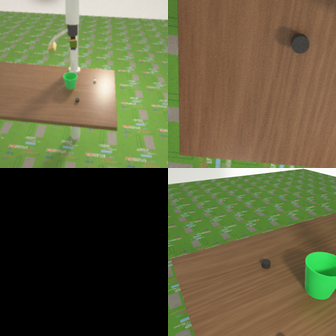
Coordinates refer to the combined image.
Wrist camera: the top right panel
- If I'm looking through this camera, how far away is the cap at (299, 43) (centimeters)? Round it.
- 37 cm
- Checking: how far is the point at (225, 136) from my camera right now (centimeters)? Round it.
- 46 cm
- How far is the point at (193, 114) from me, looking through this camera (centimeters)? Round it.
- 45 cm
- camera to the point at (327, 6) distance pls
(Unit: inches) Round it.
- 14 in
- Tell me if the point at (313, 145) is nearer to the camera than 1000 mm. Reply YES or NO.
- YES
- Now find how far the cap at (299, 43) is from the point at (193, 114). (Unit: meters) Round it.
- 0.21 m
